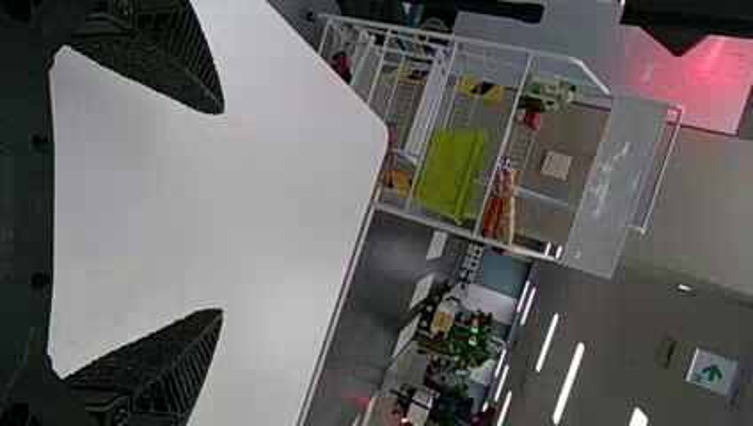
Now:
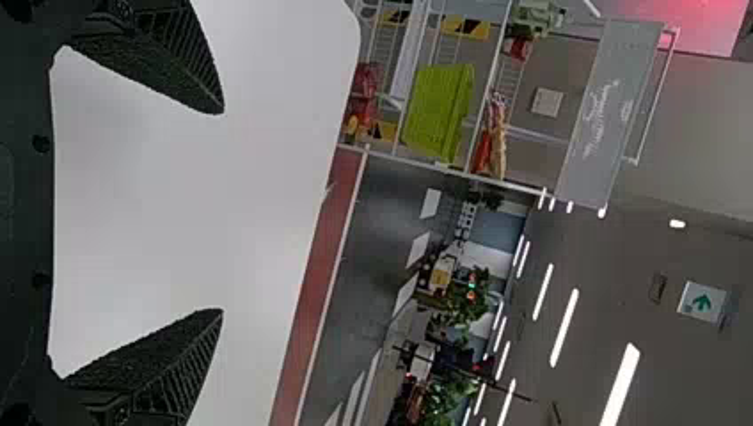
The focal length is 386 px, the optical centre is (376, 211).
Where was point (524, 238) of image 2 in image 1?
[530, 285]
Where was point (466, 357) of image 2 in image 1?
[465, 407]
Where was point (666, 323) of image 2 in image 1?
[676, 392]
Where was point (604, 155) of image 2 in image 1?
[611, 224]
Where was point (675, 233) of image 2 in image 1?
[683, 297]
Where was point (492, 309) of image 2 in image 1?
[495, 356]
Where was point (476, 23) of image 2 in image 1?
[491, 86]
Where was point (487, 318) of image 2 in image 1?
[489, 365]
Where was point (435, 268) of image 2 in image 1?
[438, 311]
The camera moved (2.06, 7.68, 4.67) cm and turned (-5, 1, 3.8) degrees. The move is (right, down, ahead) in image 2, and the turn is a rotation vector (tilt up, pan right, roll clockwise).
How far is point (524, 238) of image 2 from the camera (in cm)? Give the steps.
Match in image 1: (530, 285)
Lens distortion: small
Without the rotation = (530, 285) rotated by (5, -1, -3.8) degrees = (524, 240)
Disparity in y = 240 - 238 = 2 px, too small to triangulate
Depth ≈ 1010.2 cm
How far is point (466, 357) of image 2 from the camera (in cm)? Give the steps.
Match in image 1: (465, 407)
Lens distortion: small
Without the rotation = (465, 407) rotated by (5, -1, -3.8) degrees = (466, 360)
Disparity in y = 360 - 357 = 3 px, too small to triangulate
Depth ≈ 807.6 cm
